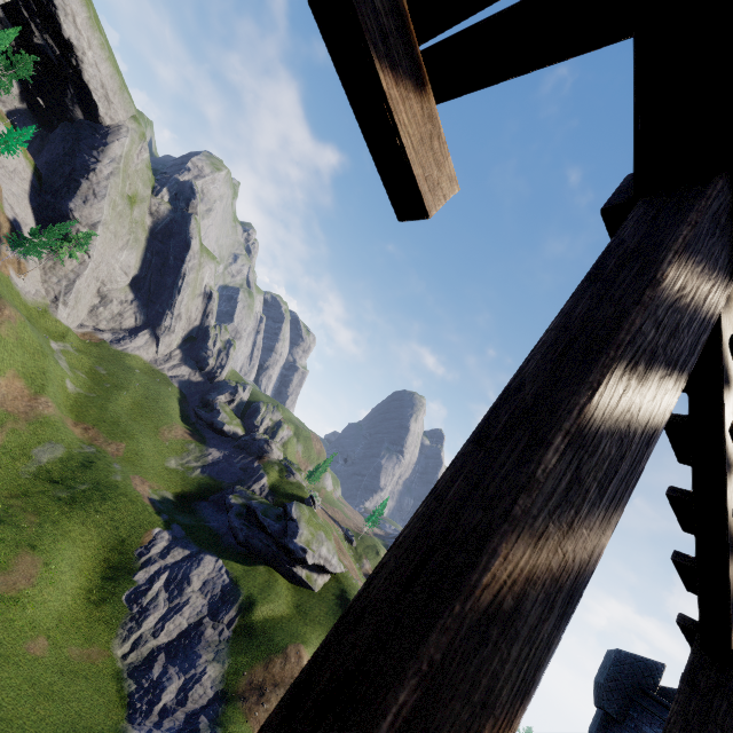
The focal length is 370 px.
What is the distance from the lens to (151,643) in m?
31.3

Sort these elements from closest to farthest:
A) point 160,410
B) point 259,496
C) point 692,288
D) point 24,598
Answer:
point 692,288, point 24,598, point 259,496, point 160,410

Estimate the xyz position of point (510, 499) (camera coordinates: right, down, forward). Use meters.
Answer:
(0.30, 0.28, 0.77)

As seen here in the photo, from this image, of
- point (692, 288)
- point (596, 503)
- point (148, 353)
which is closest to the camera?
point (596, 503)

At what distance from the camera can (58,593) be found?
29422 mm

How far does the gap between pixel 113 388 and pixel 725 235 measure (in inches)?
2813

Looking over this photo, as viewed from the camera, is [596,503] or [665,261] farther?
[665,261]

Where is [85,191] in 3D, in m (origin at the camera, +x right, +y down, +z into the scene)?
(-47.78, -29.68, 62.28)

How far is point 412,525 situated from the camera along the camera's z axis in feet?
2.87

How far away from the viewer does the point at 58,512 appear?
3519cm

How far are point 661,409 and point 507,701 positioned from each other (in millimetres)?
831

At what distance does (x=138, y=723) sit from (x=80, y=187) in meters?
74.0

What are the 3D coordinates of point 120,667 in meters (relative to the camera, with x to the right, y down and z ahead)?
(-18.95, 23.19, 28.27)

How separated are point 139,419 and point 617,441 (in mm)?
68088

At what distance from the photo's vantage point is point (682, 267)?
1.06 meters

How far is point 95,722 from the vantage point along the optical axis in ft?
75.0

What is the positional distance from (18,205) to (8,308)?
941 inches

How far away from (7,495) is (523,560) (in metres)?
47.7

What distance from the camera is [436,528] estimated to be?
2.71 ft

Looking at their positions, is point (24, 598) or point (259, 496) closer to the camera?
point (24, 598)

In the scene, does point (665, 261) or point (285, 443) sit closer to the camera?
point (665, 261)

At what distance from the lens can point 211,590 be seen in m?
37.2

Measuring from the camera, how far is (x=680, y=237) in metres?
1.07
